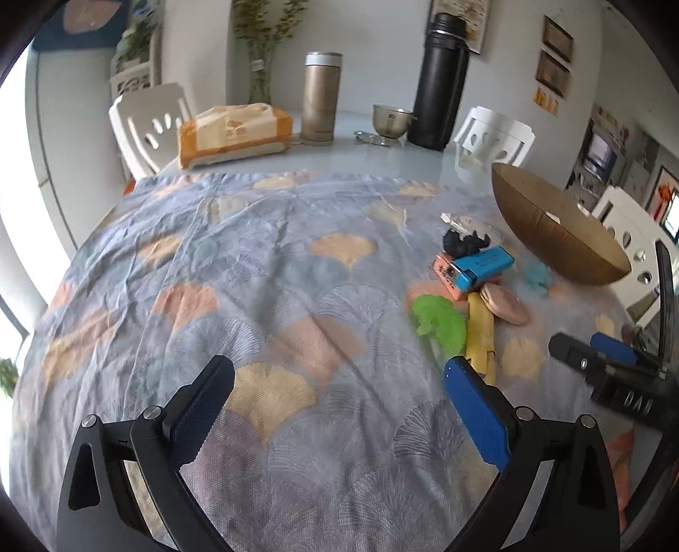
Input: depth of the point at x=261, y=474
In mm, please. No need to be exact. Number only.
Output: 98
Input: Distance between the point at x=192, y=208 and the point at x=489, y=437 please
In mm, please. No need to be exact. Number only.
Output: 312
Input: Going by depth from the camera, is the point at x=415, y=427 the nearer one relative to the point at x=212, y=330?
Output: Yes.
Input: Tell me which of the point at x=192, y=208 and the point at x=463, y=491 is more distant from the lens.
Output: point at x=192, y=208
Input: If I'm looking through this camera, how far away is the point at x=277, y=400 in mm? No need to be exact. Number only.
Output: 129
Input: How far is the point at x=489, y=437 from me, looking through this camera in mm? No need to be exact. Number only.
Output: 62
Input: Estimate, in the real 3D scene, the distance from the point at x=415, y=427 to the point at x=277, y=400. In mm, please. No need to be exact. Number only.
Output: 78
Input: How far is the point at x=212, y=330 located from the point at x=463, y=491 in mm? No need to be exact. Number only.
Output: 180
